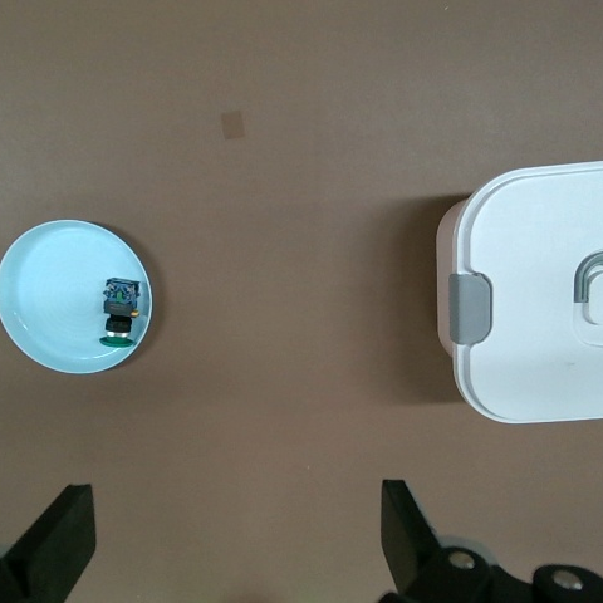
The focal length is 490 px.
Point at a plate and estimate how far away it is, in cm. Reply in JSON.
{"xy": [54, 270], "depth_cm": 58.1}
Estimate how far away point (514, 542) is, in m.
0.656
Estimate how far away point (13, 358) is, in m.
0.605
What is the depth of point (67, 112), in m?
0.547
